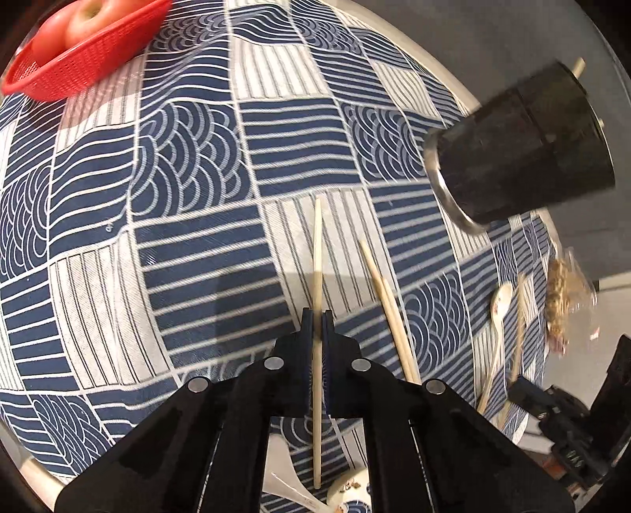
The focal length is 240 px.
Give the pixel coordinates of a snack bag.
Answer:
(560, 292)

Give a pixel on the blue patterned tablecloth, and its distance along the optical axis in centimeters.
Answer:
(197, 237), 10.5 centimeters

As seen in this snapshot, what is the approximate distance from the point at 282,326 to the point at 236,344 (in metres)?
0.02

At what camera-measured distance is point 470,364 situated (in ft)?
0.55

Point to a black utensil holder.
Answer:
(525,146)

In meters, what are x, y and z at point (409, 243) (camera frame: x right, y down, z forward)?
(0.063, -0.009, 0.154)

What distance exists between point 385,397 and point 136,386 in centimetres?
11.1

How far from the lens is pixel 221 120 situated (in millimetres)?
116

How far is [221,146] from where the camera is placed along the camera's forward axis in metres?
0.12

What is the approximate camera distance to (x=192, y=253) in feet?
0.34

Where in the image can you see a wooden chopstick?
[318,253]

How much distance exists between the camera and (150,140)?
0.325 feet

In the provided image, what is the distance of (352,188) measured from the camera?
14.3 centimetres

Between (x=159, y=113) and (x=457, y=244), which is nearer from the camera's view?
(x=159, y=113)

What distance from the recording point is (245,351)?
10.7cm

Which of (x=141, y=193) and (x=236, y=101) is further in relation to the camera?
(x=236, y=101)

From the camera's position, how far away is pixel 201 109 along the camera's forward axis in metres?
0.11

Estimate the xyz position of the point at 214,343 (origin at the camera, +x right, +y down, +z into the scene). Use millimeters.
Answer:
(-47, 40, 101)

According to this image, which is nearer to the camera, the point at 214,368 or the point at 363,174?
the point at 214,368

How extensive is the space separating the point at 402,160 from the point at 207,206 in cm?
14.0

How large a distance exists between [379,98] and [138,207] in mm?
196
